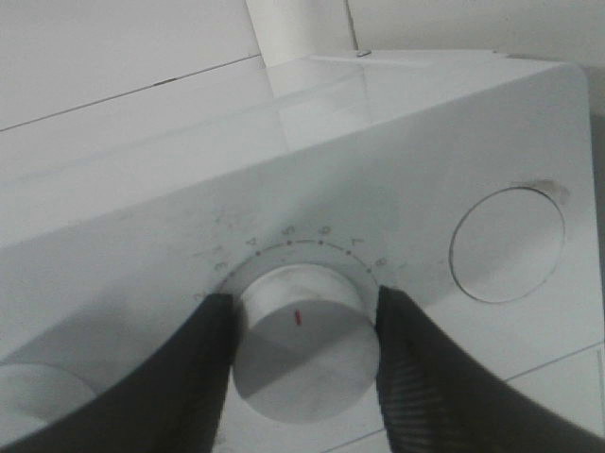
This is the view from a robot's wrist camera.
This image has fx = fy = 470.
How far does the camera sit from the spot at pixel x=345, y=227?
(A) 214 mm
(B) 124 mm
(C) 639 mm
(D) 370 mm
(B) 124 mm
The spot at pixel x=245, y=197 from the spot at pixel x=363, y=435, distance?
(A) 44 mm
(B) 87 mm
(B) 87 mm
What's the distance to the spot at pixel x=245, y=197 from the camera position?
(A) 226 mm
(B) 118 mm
(B) 118 mm
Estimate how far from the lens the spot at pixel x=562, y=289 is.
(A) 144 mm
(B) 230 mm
(A) 144 mm
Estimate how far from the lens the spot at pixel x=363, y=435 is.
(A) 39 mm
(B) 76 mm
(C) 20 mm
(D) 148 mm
(D) 148 mm
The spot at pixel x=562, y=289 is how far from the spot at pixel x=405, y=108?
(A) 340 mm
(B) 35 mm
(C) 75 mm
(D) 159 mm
(C) 75 mm
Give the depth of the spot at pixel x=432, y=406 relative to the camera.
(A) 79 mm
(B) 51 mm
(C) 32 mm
(A) 79 mm
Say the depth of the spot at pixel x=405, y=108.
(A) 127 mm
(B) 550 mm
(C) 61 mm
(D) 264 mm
(A) 127 mm
